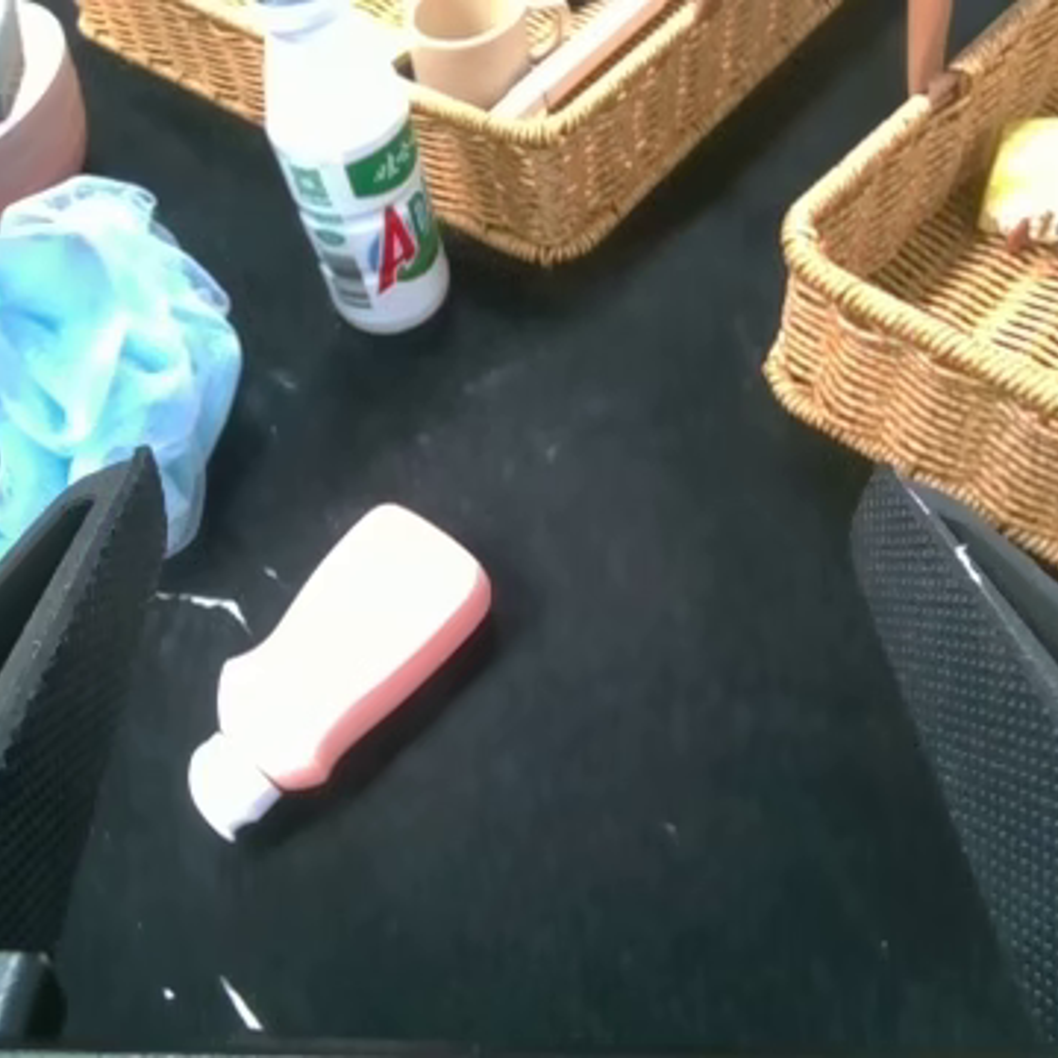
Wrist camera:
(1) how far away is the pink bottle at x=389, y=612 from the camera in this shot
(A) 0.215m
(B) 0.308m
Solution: (B) 0.308m
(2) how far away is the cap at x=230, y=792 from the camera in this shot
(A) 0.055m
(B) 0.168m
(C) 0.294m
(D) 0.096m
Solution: (C) 0.294m
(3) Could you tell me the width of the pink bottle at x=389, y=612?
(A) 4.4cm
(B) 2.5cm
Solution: (A) 4.4cm
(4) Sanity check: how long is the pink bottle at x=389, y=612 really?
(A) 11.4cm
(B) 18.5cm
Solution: (A) 11.4cm
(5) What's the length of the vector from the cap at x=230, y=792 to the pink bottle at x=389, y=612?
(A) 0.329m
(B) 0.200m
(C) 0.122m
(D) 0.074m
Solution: (D) 0.074m
